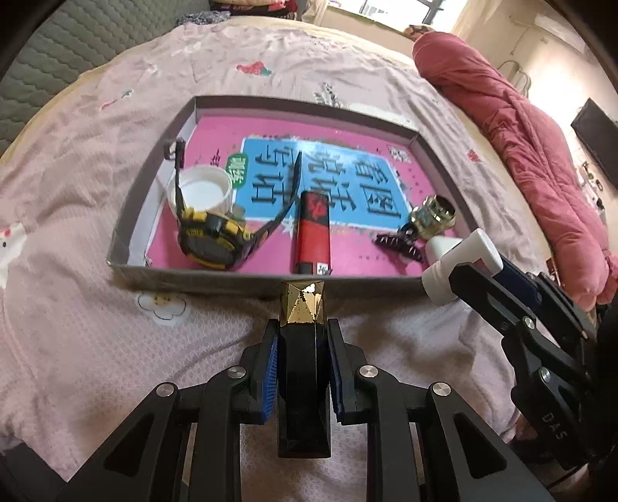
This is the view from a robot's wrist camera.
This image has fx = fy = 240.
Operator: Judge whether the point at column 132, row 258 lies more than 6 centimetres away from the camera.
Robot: Yep.
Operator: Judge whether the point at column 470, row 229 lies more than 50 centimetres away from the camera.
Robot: Nope.
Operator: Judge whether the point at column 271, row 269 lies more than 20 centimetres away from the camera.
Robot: Nope.
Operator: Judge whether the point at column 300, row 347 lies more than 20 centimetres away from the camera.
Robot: Nope.
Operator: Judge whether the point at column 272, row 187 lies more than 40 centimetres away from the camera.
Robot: Nope.
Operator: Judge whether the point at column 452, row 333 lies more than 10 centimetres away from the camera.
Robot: Yep.
